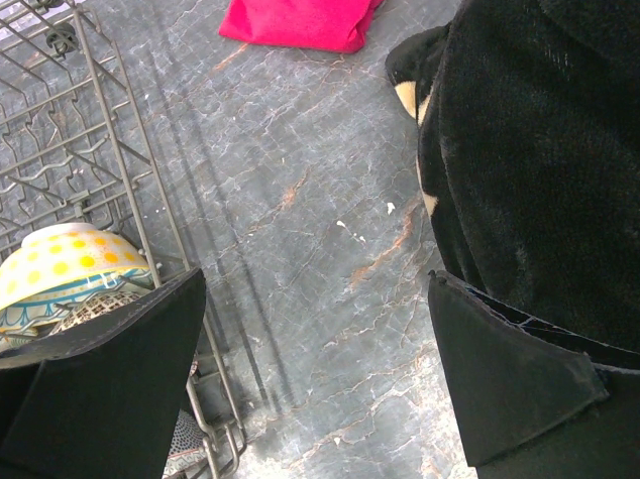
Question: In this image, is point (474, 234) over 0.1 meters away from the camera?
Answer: Yes

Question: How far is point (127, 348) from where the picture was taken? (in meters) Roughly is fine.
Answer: 0.09 meters

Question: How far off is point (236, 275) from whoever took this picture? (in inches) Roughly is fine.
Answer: 14 inches

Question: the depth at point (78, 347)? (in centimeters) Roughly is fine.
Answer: 8 centimeters

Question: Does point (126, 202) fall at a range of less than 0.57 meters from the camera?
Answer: Yes

